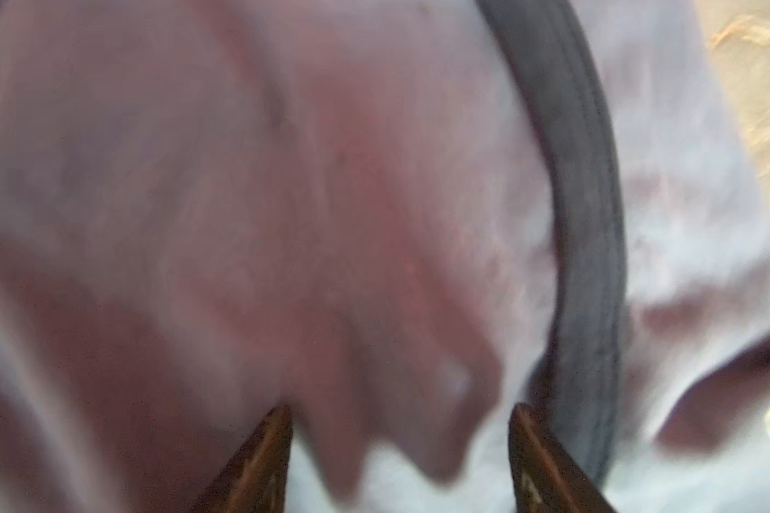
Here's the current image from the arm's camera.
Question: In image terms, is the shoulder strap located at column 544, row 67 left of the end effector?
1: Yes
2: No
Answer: 2: No

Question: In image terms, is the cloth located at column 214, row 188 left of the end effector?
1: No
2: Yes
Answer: 2: Yes

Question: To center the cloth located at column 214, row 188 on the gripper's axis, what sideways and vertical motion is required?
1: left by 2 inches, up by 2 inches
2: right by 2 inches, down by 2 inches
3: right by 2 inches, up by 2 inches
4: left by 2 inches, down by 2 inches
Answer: 1: left by 2 inches, up by 2 inches

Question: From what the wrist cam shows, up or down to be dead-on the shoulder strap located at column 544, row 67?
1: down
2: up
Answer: 2: up

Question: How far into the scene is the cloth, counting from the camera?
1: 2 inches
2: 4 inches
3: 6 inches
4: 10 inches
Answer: 2: 4 inches

